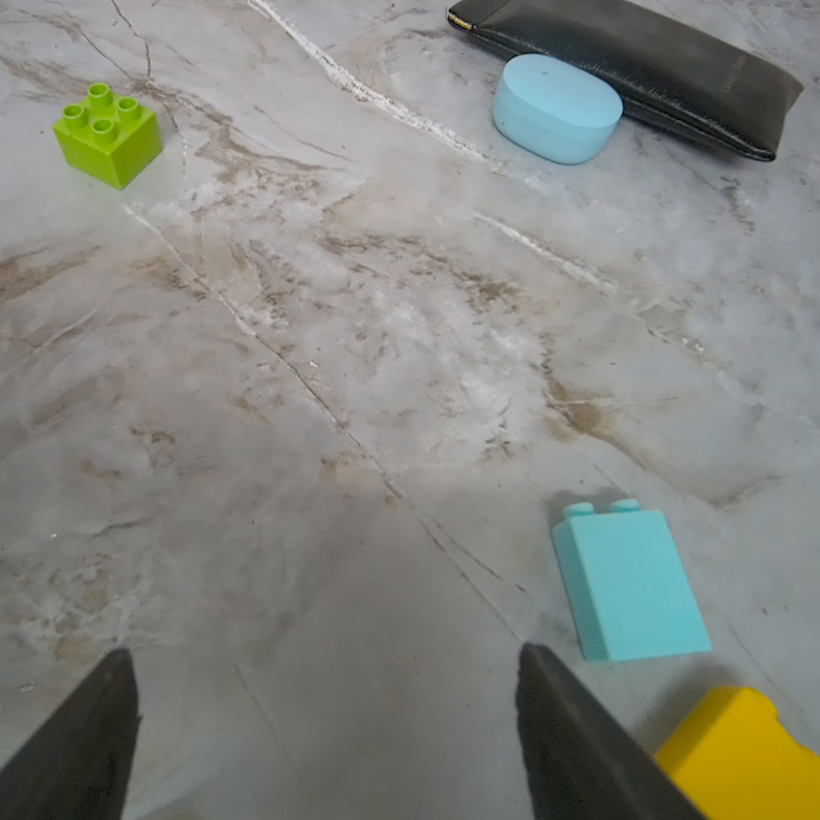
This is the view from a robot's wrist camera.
From the camera's view, if a tape measure were pulled out from the light blue brick located at (629,587) to reach the gripper, which way would it extend, left or right? left
To put the loose yellow brick located at (747,773) dead centre, is aiming the camera a bit more to the left the correct fix? no
If I'm looking into the lens and want the light blue brick located at (629,587) moved next to the loose lime brick located at (106,131), do I move it to my right or left? right
To line the loose lime brick located at (106,131) up vertically with the loose yellow brick located at (747,773) in the picture, must the loose lime brick located at (106,131) slide to the left? no
If the lens is focused on the loose lime brick located at (106,131), should I tell the photographer to turn the focus nearer or farther to sharpen the loose yellow brick located at (747,773)? nearer
